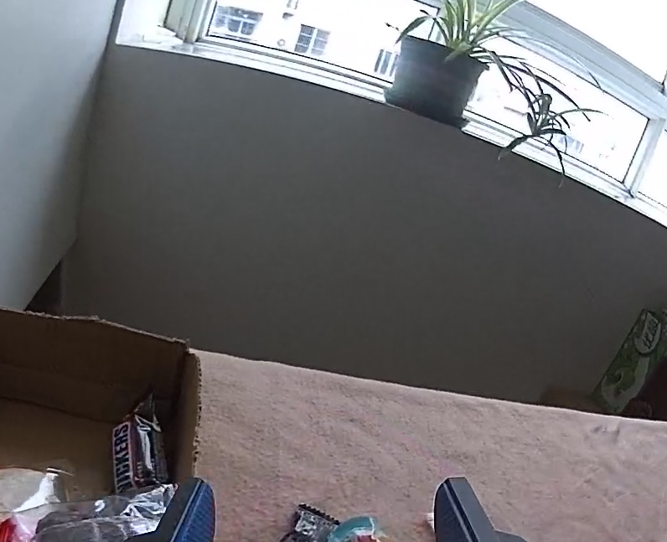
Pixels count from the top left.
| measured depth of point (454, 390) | 100.1 cm |
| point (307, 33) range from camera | 139.0 cm |
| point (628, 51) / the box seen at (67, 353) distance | 193.4 cm |
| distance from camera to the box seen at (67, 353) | 26.4 cm |
